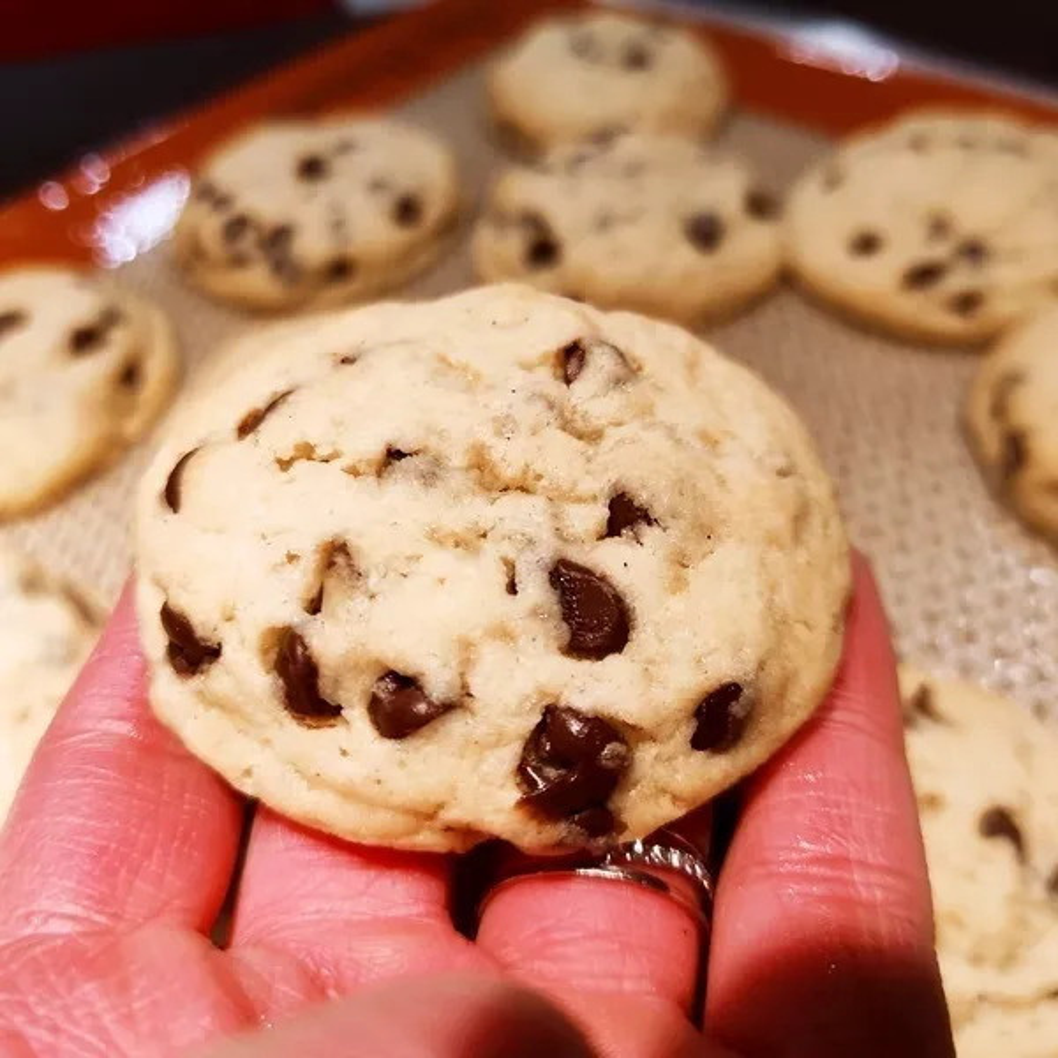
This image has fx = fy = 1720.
Width across the chocolate chip @ (572, 767), please. A rough figure will do. Spell it out.
One centimetre.
What's the real length of the silver ring, longest dimension? A rough figure will do. Spell it out.
Two centimetres.
Would the pale cookie dough @ (487, 572) make it through a 3 centimetres-wide passage? Answer yes or no.
No.
Quick one: depth of the pale cookie dough @ (487, 572)? A rough figure will do. Spell it out.
Sixteen centimetres.
